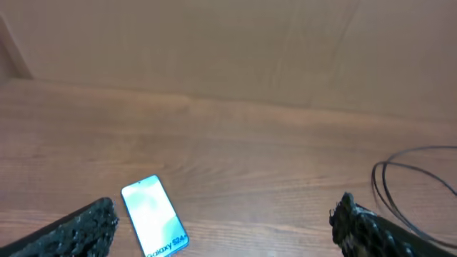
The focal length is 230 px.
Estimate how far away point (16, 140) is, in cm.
50.1
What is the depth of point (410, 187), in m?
0.55
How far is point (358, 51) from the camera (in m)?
0.60
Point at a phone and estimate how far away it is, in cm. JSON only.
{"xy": [158, 225], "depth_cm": 40.8}
